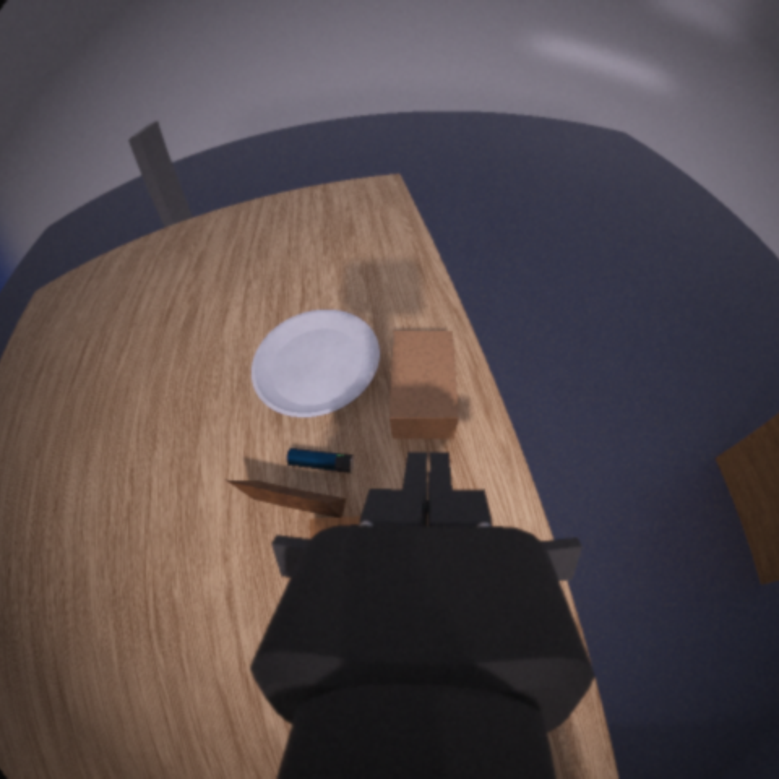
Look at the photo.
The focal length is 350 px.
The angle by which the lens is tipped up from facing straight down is 32°.
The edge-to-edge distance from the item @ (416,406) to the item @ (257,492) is 8 centimeters.
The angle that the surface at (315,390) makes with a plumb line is 90°.
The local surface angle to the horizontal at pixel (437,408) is 0°.
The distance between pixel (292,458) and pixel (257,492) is 5 centimeters.
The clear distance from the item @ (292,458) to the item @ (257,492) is 2 centimeters.
